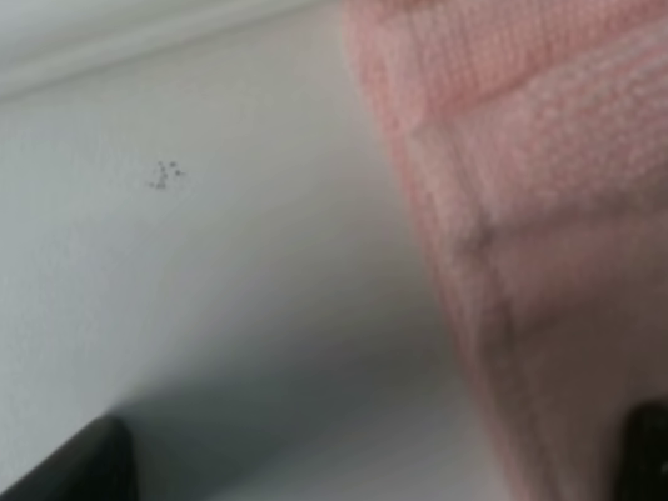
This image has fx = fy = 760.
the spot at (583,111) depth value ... 0.10m
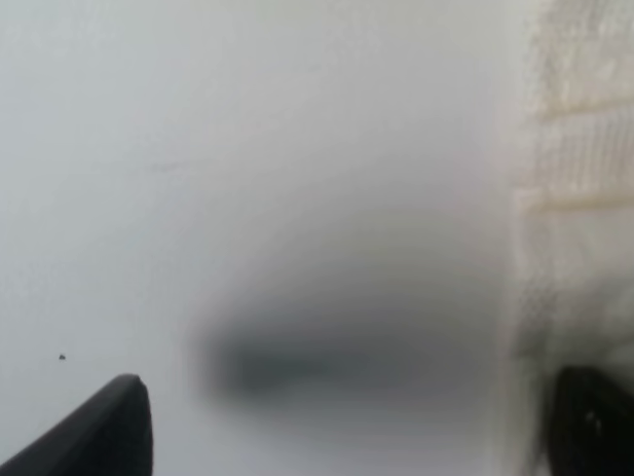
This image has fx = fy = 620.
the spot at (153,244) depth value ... 0.12m
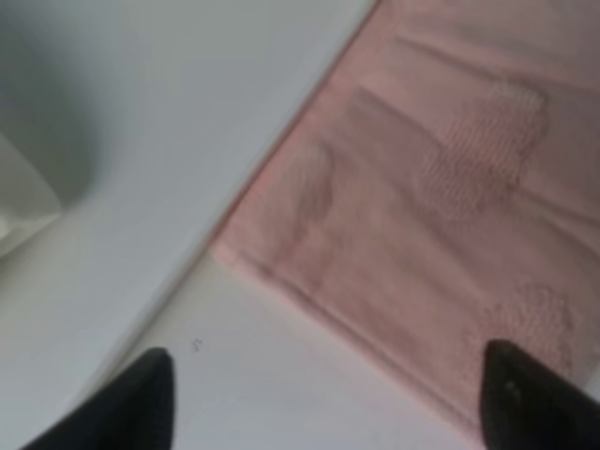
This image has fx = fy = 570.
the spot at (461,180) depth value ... 0.20m
